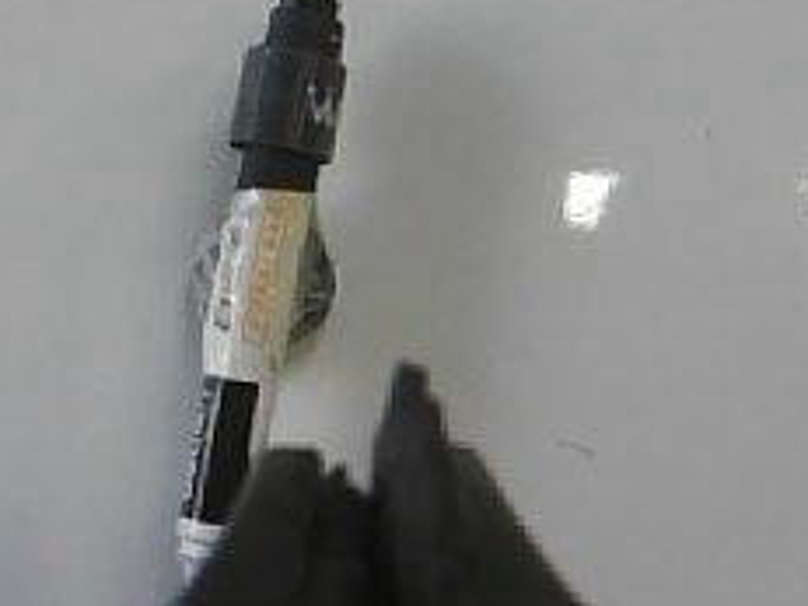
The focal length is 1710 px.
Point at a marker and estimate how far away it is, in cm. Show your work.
Position in the image: (292, 78)
Opposite edges: (211, 277), (305, 292)
Size in pixels = sqrt((305 - 211)**2 + (292 - 277)**2) = 95 px
True size ~ 1.9 cm
Distance from the camera = focal length * true size / size in pixels = 1710 * 1.9 / 95 = 34.2 cm
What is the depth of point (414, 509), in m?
0.109
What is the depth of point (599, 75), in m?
0.367
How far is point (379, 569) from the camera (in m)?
0.114
